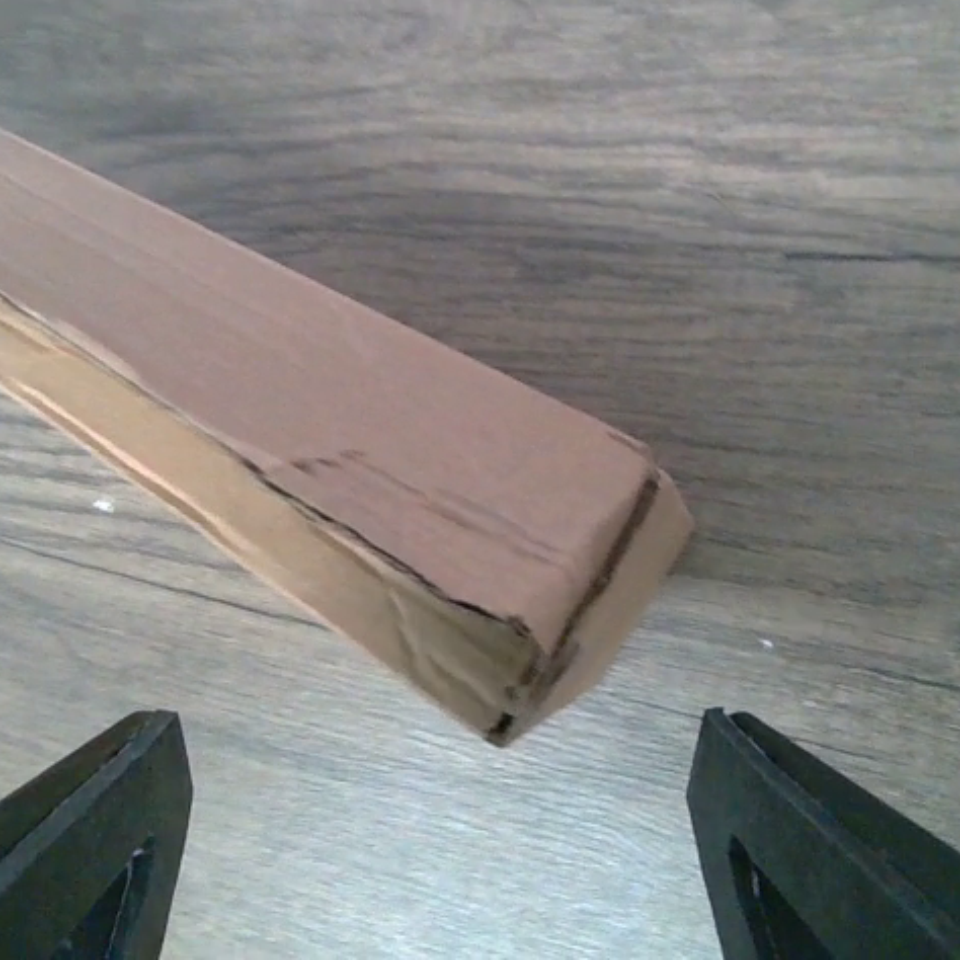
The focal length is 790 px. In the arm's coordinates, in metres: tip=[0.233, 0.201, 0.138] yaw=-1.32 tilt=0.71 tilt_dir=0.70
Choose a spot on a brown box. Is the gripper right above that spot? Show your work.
Brown box: at (468, 525)
Going straight down, the gripper lands at: (496, 735)
Gap right in the image: about 0.001 m
Gap up in the image: about 0.029 m
Image right, in the arm's axes = (cos(yaw), sin(yaw)) = (cos(-1.32), sin(-1.32)) = (0.248, -0.969)
Image up, in the arm's axes = (-sin(yaw), cos(yaw)) = (0.969, 0.248)
Move = gap right * image right + gap up * image up = 0.001 * (0.248, -0.969) + 0.029 * (0.969, 0.248) = (0.028, 0.006) m
Goal = tip + move = (0.233, 0.201) + (0.028, 0.006) = (0.261, 0.207) m
Length of the move = sqrt(0.028^2 + 0.006^2) = 0.029 m
Lined up (within 0.02 m)? 0.029 >= 0.02, so no
